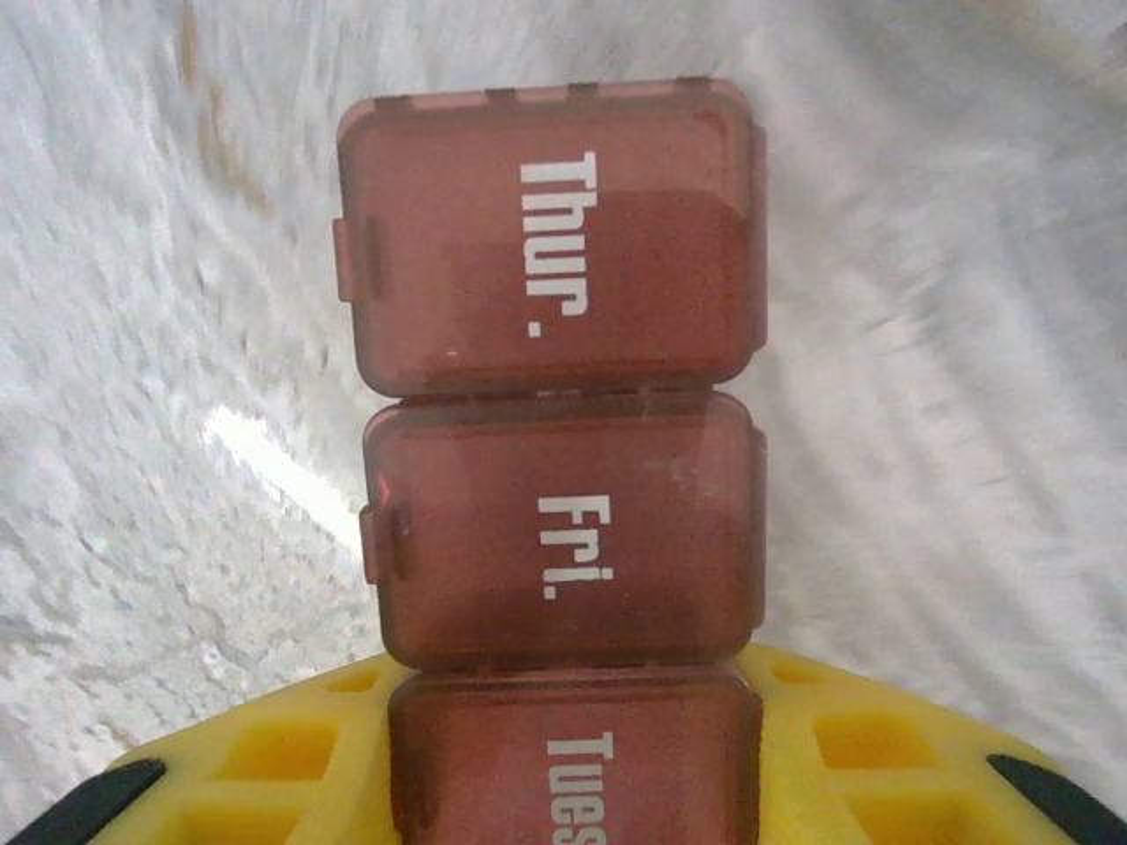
Planning a pinch grasp on the red-brown weekly pill box located at [550, 529]: how wide is it?
=> Just about 1.1 in.
